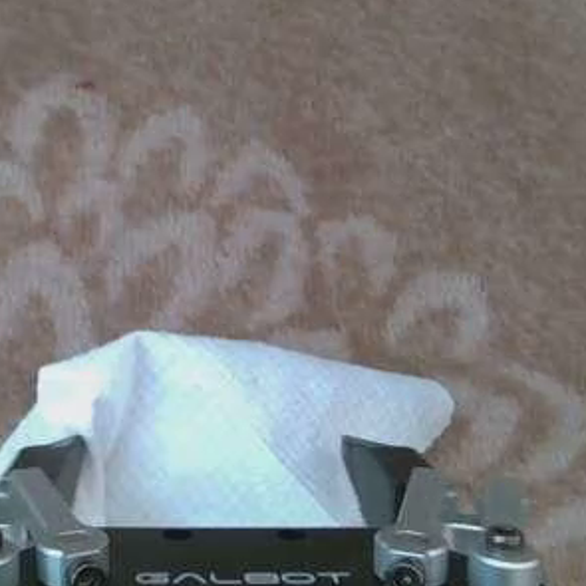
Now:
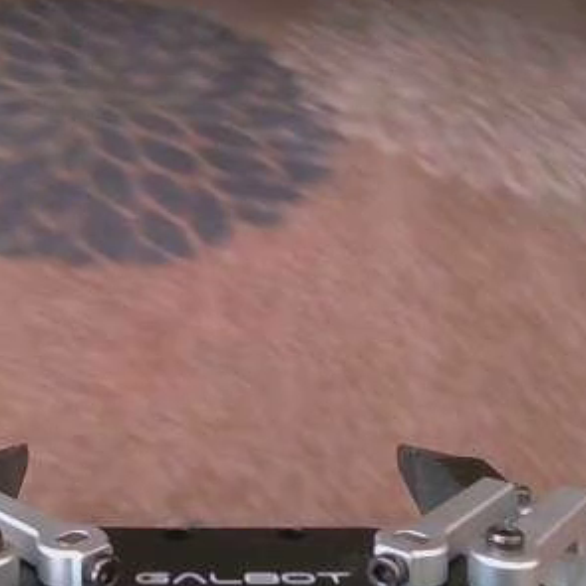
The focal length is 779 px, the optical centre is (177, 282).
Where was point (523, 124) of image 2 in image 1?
out of view
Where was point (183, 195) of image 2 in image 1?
out of view
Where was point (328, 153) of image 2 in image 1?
out of view
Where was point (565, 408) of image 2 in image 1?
out of view
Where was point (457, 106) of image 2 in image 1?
out of view
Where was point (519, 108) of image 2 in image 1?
out of view
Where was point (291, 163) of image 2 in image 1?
out of view
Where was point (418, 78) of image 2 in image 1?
out of view
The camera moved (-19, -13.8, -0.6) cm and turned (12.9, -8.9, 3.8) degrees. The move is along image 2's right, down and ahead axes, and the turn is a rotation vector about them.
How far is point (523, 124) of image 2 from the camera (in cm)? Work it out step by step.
Match in image 1: out of view, so can't triangulate
Estimated depth ≈ 62.7 cm
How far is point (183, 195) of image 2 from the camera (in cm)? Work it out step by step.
Match in image 1: out of view, so can't triangulate
Estimated depth ≈ 51.7 cm
